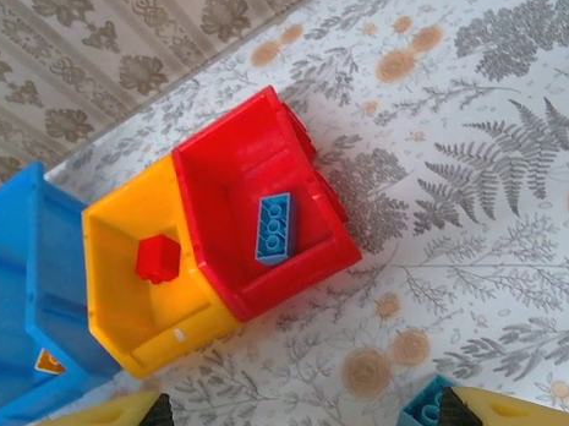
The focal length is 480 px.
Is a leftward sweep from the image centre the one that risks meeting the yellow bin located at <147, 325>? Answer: yes
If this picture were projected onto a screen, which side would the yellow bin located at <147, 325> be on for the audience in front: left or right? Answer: left
